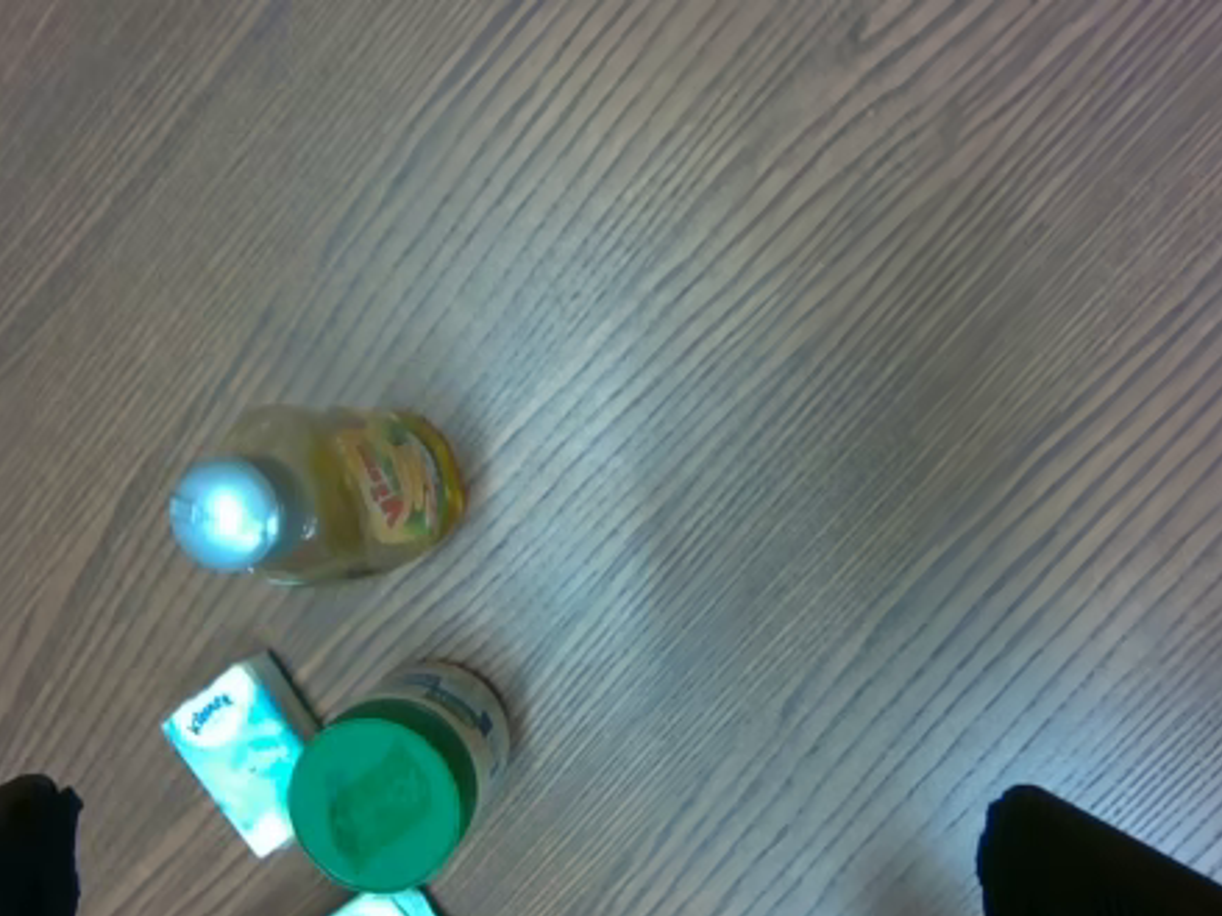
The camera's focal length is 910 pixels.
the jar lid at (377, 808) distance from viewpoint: 32.5 cm
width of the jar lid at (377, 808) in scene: 6.5 cm
